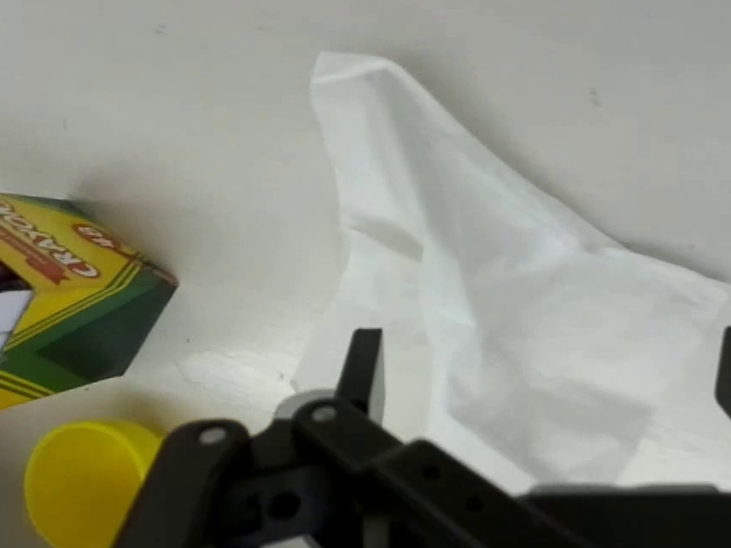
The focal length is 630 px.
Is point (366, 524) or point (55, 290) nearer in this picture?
point (366, 524)

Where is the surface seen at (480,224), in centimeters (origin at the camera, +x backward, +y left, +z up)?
(-27.0, -5.0, 2.2)

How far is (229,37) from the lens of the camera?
11.86 inches

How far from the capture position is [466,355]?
274mm

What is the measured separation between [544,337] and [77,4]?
276mm

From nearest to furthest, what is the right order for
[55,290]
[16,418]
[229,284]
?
[55,290]
[229,284]
[16,418]

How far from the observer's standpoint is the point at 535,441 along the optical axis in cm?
26.6

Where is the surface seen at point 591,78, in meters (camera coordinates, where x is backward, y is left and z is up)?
(-0.256, -0.096, 0.083)

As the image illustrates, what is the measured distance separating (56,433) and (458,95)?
0.229 m

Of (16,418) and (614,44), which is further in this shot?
(16,418)

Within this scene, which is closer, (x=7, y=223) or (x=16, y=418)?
(x=7, y=223)

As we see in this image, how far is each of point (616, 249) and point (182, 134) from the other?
20.8 centimetres

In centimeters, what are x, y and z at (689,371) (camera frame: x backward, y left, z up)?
(-24.7, -13.4, -4.1)

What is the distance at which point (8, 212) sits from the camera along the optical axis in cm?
27.4

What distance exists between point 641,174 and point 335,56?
0.478 ft

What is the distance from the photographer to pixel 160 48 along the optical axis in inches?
12.26

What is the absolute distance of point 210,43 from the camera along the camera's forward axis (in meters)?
0.304

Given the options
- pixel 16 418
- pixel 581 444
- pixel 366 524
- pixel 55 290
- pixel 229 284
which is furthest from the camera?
pixel 16 418

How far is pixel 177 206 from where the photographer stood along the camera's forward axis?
0.311 m

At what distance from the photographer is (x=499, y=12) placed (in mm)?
266

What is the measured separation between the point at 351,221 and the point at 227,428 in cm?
18.2

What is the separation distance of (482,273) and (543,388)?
0.056 metres

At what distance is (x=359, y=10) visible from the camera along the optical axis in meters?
0.284
